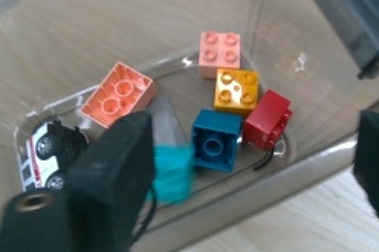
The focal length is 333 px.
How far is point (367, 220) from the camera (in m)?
0.238
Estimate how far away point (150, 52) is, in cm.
28.7
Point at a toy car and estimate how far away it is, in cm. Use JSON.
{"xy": [48, 151], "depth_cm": 20.6}
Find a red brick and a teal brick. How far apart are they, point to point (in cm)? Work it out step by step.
Red brick: pixel (268, 119), depth: about 22.8 cm
Teal brick: pixel (172, 173), depth: about 22.1 cm
Difference across the image: about 7.4 cm
Depth difference = 22.8 - 22.1 = 0.7 cm
Total distance = sqrt(difference across the image^2 + depth difference^2) = sqrt(7.4^2 + 0.7^2) = 7.4 cm
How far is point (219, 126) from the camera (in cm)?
22.9
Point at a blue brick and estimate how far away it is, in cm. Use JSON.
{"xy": [215, 141], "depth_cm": 23.6}
